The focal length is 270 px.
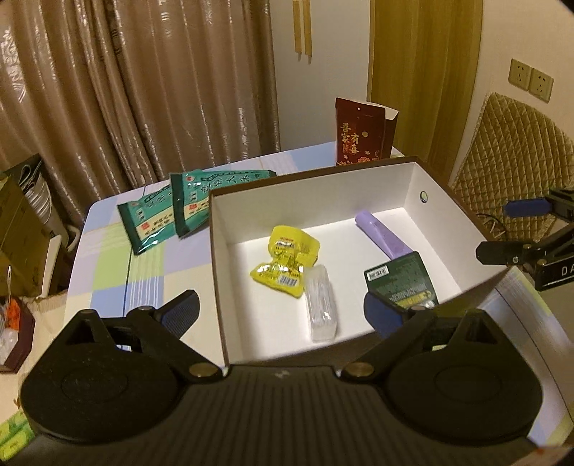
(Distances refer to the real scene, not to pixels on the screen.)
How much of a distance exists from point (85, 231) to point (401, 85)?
87.0 cm

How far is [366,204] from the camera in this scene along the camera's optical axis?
44.4cm

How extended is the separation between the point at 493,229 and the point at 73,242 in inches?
77.30

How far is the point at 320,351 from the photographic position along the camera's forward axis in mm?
203

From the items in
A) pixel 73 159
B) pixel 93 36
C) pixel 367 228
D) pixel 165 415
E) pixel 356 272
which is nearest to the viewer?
pixel 165 415

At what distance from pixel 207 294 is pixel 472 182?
0.926m

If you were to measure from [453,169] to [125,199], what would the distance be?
1.138 metres

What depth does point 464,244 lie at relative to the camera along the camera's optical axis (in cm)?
32.1

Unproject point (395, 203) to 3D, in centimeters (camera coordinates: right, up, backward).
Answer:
(20.8, 4.4, -46.0)

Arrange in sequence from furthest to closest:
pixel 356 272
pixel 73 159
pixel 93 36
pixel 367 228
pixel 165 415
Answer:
pixel 73 159 → pixel 93 36 → pixel 367 228 → pixel 356 272 → pixel 165 415

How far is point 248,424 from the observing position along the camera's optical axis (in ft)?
0.139

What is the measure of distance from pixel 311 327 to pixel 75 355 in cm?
26.9

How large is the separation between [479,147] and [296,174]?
2.512 feet

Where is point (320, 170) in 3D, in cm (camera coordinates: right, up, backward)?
(5.5, 8.2, -37.6)

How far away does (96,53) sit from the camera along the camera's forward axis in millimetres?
802

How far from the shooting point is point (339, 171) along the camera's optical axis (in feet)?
1.257

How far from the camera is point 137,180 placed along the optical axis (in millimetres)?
1313

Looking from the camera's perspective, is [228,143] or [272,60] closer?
[272,60]

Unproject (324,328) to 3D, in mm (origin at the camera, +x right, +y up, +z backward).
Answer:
(49, -117, -293)

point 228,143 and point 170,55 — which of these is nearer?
point 170,55

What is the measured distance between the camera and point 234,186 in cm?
36.3

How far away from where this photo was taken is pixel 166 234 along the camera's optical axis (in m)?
0.453
